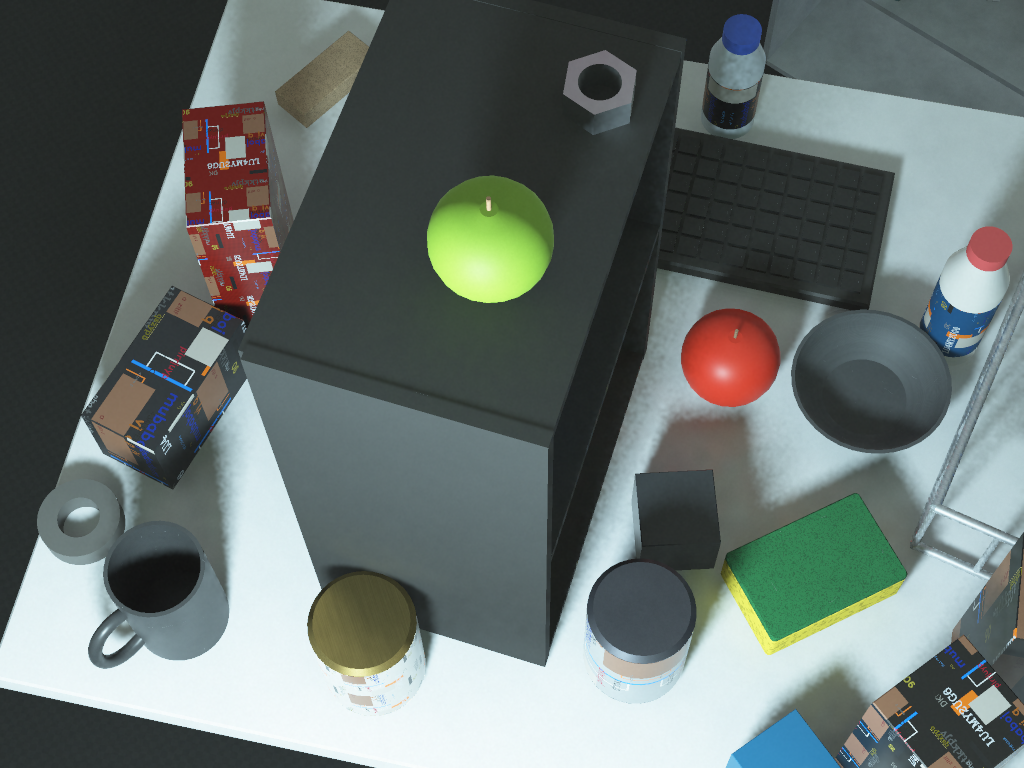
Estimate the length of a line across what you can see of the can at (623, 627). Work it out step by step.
True size ≈ 7.1 cm
Endpoints: (586, 620), (690, 641)
Size in the image = √((690 - 586)² + (641 - 620)²) = 106 px
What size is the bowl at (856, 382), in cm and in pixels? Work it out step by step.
True size ≈ 12.1 cm
Endpoints: (791, 382), (951, 382)
Size in the image = 951 - 791 = 160 px
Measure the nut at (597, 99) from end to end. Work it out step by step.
True size ≈ 4.9 cm
Endpoints: (592, 134), (605, 50)
Size in the image = √((605 - 592)² + (134 - 50)²) = 85 px
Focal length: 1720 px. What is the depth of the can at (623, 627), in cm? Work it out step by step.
Distance = focal length × true size / size in the image = 1720 × 7.1 / 106 = 115.2 cm
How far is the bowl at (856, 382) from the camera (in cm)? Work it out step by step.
Distance = focal length × true size / size in the image = 1720 × 12.1 / 160 = 130.1 cm
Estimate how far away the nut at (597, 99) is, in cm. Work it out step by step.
Distance = focal length × true size / size in the image = 1720 × 4.9 / 85 = 99.2 cm
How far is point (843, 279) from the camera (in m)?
1.366
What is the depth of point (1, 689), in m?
2.141
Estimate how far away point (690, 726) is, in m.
1.230
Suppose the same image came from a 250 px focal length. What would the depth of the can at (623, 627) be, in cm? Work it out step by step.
Distance = focal length × true size / size in the image = 250 × 7.1 / 106 = 16.7 cm
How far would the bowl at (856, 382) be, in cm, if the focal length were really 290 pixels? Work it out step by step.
Distance = focal length × true size / size in the image = 290 × 12.1 / 160 = 21.9 cm
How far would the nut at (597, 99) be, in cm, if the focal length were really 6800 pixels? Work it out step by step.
Distance = focal length × true size / size in the image = 6800 × 4.9 / 85 = 392.0 cm
